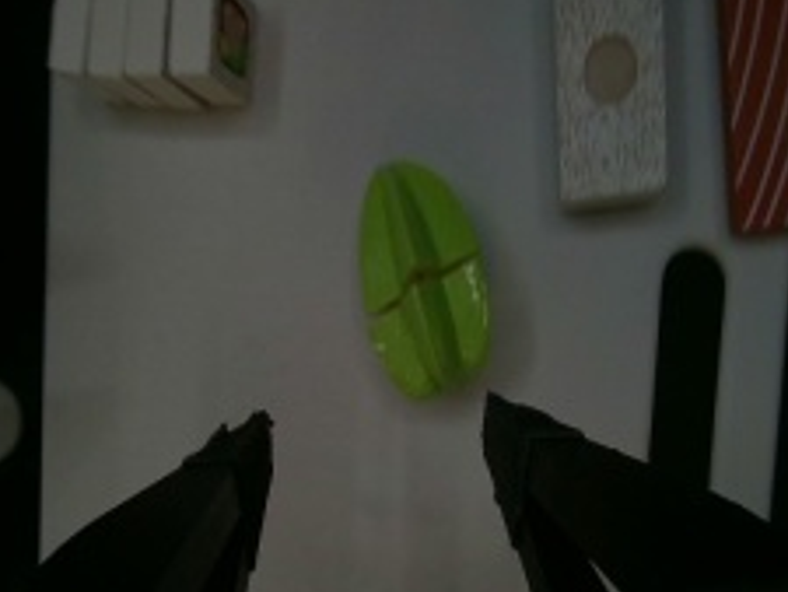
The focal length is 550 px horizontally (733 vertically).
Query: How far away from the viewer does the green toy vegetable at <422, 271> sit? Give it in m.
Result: 0.191 m
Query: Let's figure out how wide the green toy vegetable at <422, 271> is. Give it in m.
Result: 0.044 m
